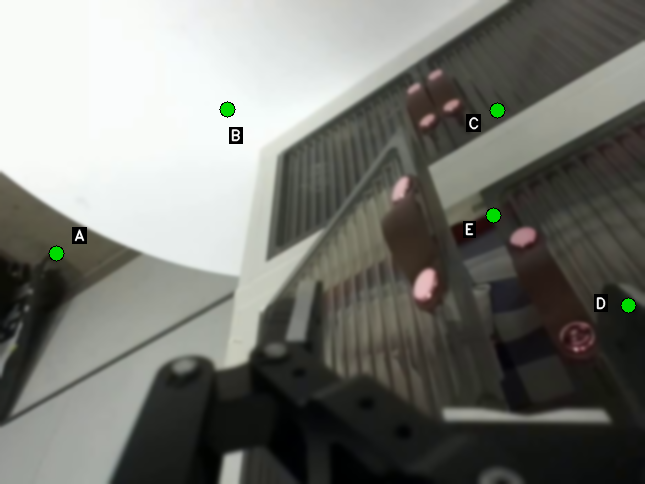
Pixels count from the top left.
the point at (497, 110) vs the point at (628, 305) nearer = the point at (628, 305)
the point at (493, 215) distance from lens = 33.1 cm
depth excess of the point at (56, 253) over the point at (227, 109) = 117.1 cm
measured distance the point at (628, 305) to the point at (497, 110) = 30.1 cm
